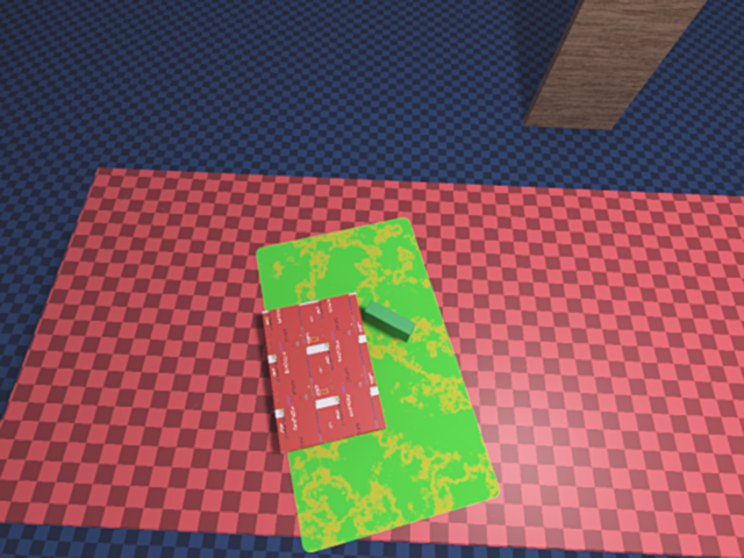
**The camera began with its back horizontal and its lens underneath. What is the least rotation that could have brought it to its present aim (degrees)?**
24

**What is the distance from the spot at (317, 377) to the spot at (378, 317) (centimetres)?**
11

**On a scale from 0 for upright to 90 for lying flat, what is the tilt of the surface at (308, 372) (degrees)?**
90

